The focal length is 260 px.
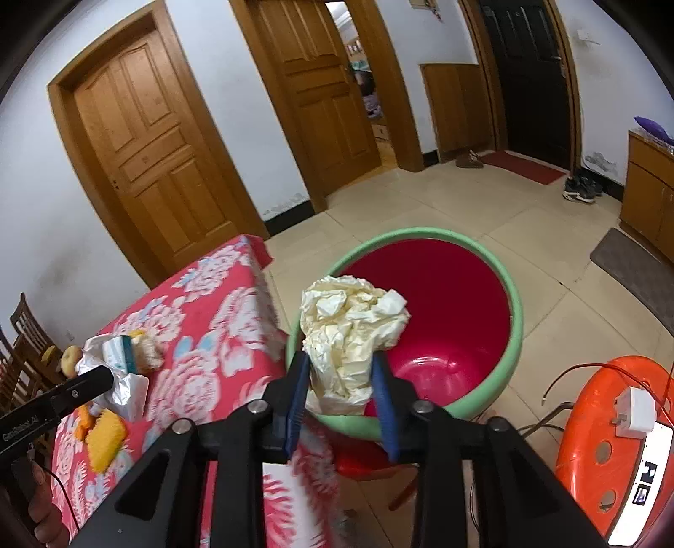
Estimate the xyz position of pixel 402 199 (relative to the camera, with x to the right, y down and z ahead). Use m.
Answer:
(0.416, -0.610, 1.566)

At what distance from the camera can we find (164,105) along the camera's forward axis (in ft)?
3.48

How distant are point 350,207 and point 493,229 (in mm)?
947

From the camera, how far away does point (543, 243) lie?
912 mm

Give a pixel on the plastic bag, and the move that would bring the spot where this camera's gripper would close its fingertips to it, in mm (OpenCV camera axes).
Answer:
(127,386), offset (-231, 65, 70)

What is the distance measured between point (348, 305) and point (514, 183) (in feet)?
6.20

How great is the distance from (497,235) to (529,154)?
1.53m

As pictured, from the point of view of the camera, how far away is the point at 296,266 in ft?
4.48

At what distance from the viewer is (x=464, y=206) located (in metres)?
1.30

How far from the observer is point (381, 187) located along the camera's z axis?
1.80 meters

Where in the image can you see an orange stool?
(615, 443)

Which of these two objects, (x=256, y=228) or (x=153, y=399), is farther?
(x=256, y=228)

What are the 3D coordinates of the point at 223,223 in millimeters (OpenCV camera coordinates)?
(-832, -512, 1714)

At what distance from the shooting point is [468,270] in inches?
10.98

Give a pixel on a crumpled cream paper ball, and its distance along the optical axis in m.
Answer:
(352,327), 0.122 m

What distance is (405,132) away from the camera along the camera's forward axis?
1.69 m

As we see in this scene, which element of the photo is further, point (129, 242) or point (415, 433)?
point (129, 242)

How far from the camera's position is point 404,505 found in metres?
0.46

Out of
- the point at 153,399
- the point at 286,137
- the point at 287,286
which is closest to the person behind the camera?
the point at 153,399

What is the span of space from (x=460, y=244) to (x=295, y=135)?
59.67 inches
